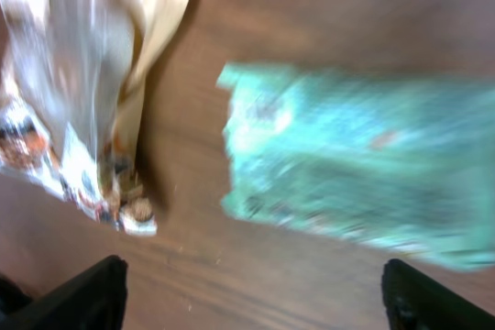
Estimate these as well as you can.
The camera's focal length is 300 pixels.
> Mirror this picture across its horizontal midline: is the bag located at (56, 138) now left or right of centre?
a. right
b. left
b
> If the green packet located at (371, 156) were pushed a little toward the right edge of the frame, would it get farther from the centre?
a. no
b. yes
b
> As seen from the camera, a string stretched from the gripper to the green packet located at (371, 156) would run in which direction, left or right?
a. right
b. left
a
